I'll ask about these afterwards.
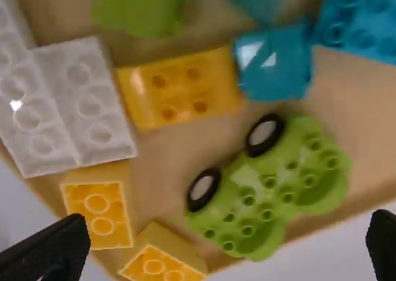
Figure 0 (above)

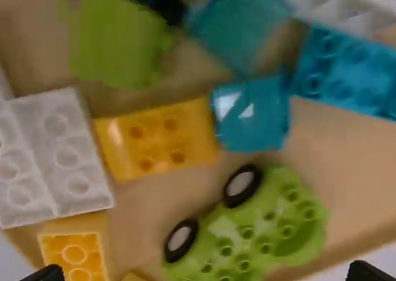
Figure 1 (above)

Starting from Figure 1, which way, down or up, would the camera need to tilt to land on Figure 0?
Down.
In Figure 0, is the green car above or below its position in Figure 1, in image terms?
Above.
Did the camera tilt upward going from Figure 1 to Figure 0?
No.
